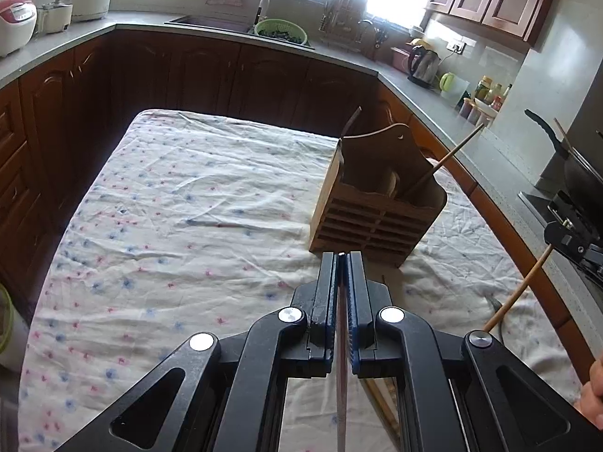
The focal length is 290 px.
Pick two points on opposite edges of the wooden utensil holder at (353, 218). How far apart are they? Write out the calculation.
Actual size ≈ 18.8 cm
Edges: (370, 259), (394, 124)
Size in pixels = √((394 - 370)² + (259 - 124)²) = 137 px
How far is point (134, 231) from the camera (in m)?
0.295
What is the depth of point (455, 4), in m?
1.242
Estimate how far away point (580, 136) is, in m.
0.725
